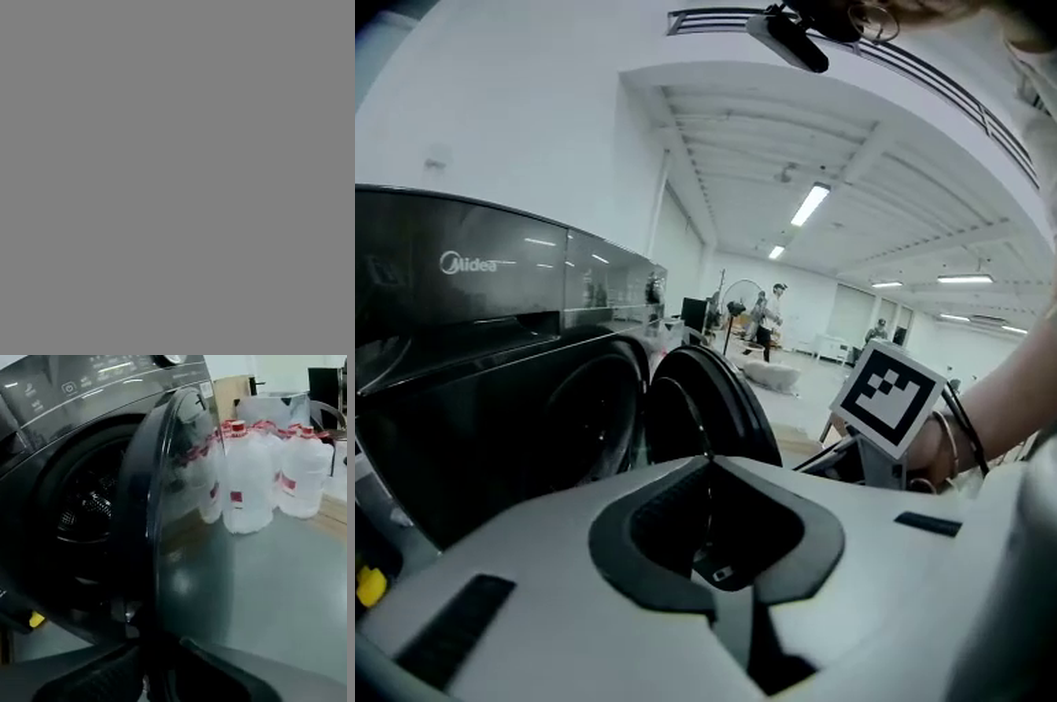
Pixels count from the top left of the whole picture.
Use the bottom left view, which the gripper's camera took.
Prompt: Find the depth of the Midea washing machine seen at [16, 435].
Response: 20.7 cm or so.

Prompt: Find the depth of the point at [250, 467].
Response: 77.1 cm or so.

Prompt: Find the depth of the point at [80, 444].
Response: 26.8 cm or so.

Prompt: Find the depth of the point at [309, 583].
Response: 67.4 cm or so.

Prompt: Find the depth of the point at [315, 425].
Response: 152.3 cm or so.

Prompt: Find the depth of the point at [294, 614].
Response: 59.9 cm or so.

